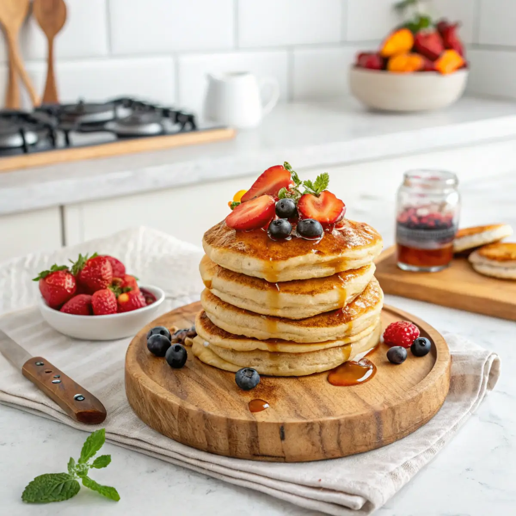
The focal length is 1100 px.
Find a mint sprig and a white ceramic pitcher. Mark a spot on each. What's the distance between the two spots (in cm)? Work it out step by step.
Mint sprig: pixel (69, 479), depth ≈ 69.7 cm
White ceramic pitcher: pixel (238, 99), depth ≈ 147.8 cm
Difference across the image ≈ 36.7 cm
Depth difference = 147.8 - 69.7 = 78.1 cm
Total distance = sqrt(difference across the image^2 + depth difference^2) = sqrt(36.7^2 + 78.1^2) = 86.3 cm
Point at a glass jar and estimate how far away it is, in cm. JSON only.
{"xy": [426, 219], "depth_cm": 98.5}
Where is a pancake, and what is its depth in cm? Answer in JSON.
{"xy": [283, 359], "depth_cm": 78.2}
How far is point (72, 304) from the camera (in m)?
0.867
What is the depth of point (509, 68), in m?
1.878
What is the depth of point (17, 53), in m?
1.473
